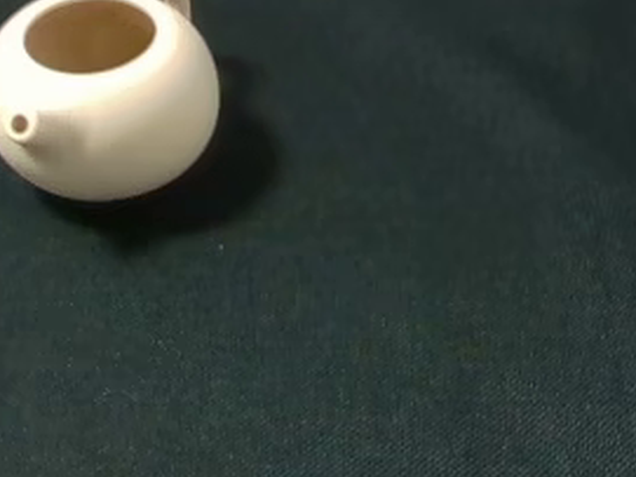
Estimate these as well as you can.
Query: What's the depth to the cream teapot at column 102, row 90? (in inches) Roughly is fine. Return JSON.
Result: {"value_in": 20}
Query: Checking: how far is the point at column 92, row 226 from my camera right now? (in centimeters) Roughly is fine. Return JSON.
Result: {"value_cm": 54}
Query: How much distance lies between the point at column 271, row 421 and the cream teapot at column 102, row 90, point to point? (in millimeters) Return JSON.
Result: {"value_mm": 133}
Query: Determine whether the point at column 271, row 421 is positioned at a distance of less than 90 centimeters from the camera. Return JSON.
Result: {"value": true}
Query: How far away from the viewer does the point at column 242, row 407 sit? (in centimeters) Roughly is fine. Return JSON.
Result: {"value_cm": 48}
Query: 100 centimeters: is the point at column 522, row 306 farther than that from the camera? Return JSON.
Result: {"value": false}
